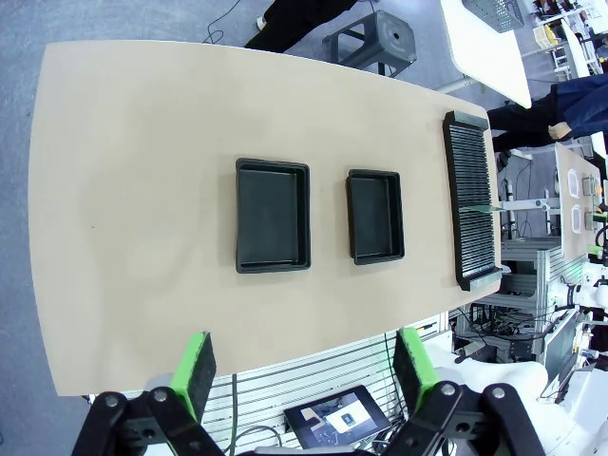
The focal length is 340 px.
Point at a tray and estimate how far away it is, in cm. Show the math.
Position in the image: (273, 189)
Endpoints: (237, 216), (309, 216)
Size in pixels = 309 - 237 = 72 px
Physical size ~ 12.7 cm
Depth = focal length * physical size / size in pixels = 340 * 12.7 / 72 = 60.0 cm
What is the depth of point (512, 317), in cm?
209.5
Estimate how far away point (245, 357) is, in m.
0.580
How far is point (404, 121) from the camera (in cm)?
77.4
